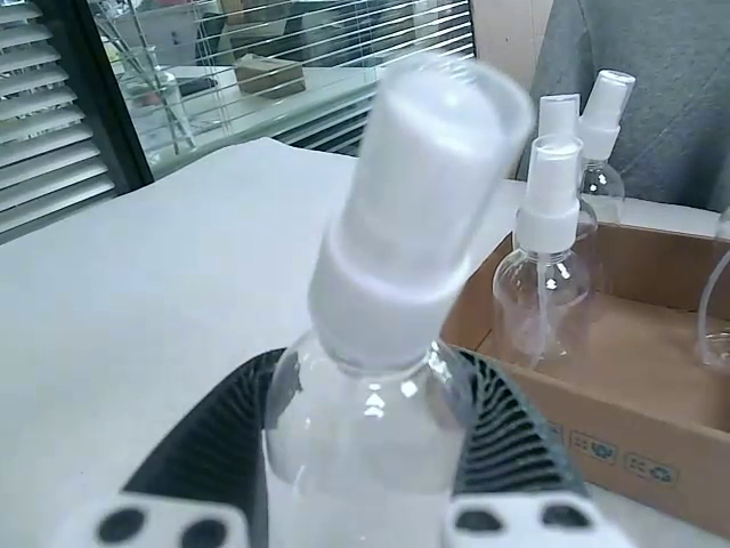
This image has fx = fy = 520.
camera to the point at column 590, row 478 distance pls 9.2 inches
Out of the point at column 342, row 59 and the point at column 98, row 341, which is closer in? the point at column 98, row 341
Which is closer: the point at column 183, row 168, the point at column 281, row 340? the point at column 281, row 340
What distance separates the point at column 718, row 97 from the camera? 16.0 inches
